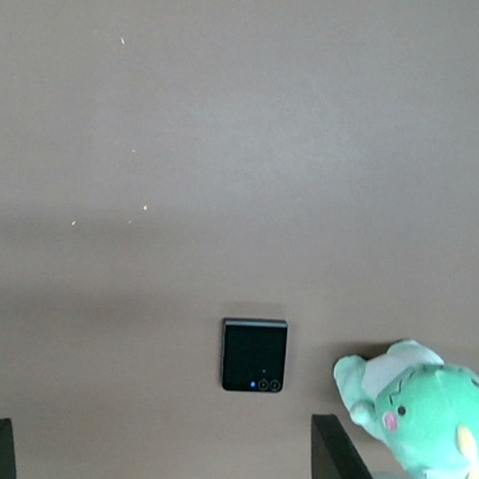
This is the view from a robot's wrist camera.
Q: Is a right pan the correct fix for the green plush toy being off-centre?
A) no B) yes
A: B)
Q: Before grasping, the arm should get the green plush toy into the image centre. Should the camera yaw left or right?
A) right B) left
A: A)
